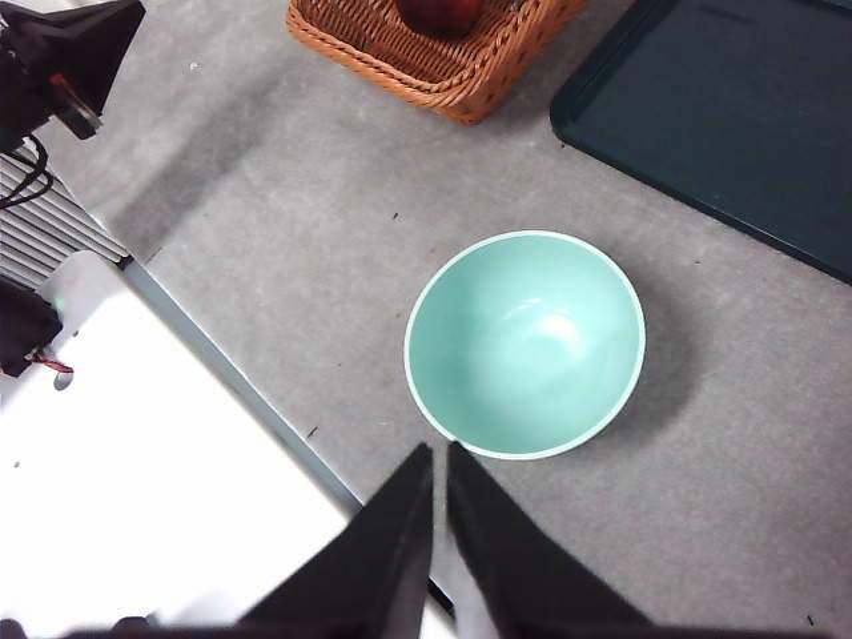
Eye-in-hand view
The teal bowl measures 125 mm across.
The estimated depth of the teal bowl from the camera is 353 mm.
